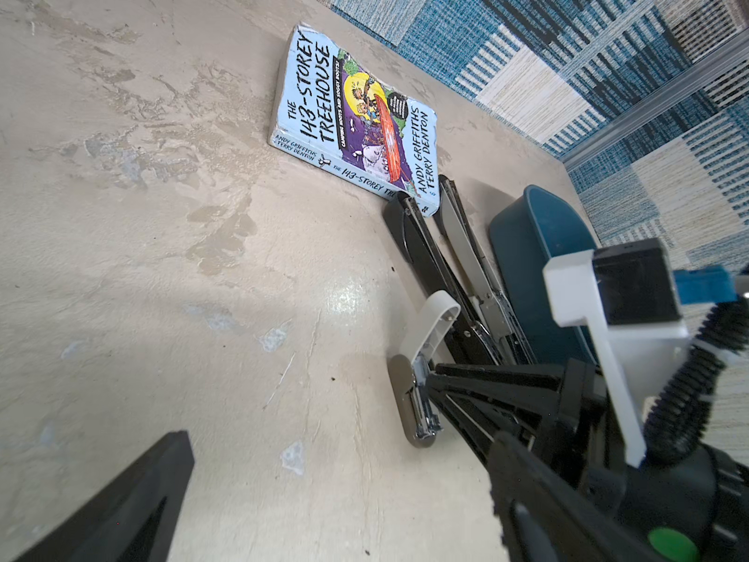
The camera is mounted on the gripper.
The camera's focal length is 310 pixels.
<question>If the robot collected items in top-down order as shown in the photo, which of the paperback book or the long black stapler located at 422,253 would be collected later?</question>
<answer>the long black stapler</answer>
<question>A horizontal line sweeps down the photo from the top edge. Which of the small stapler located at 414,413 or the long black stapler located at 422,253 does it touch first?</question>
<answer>the long black stapler</answer>
